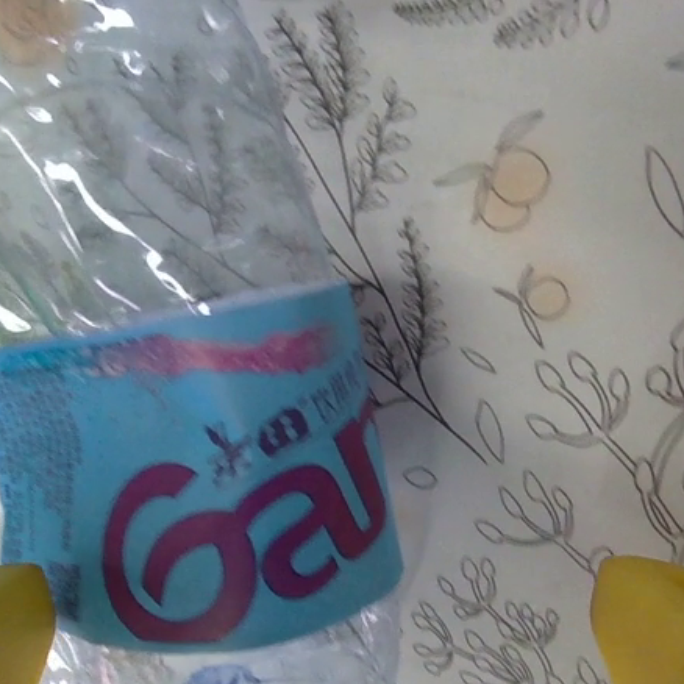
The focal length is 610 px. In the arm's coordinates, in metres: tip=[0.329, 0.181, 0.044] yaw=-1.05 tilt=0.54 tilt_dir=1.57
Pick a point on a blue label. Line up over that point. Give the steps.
Blue label: at (183, 461)
Spot straight below the gripper: (323, 591)
Gap right in the picture: about -0.013 m
Gap up in the picture: about 0.024 m
Picture right, in the arm's axes = (cos(yaw), sin(yaw)) = (cos(-1.05), sin(-1.05)) = (0.498, -0.867)
Picture up, in the arm's axes = (-sin(yaw), cos(yaw)) = (0.867, 0.498)
Move = gap right * picture right + gap up * picture up = -0.013 * (0.498, -0.867) + 0.024 * (0.867, 0.498) = (0.014, 0.023) m
Goal = tip + move = (0.329, 0.181) + (0.014, 0.023) = (0.343, 0.204) m
Length of the move = sqrt(0.014^2 + 0.023^2) = 0.027 m
Lined up to begin with (within 0.02 m)? 0.027 >= 0.02, so no
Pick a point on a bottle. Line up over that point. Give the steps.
Bottle: at (72, 155)
Spot straight below the gripper: (323, 591)
Gap right in the picture: about -0.080 m
Gap up in the picture: about 0.074 m
Picture right, in the arm's axes = (cos(yaw), sin(yaw)) = (cos(-1.05), sin(-1.05)) = (0.498, -0.867)
Picture up, in the arm's axes = (-sin(yaw), cos(yaw)) = (0.867, 0.498)
Move = gap right * picture right + gap up * picture up = -0.080 * (0.498, -0.867) + 0.074 * (0.867, 0.498) = (0.024, 0.106) m
Goal = tip + move = (0.329, 0.181) + (0.024, 0.106) = (0.353, 0.287) m
Length of the move = sqrt(0.024^2 + 0.106^2) = 0.109 m
Lined up to begin with (within 0.02 m)? 0.109 >= 0.02, so no
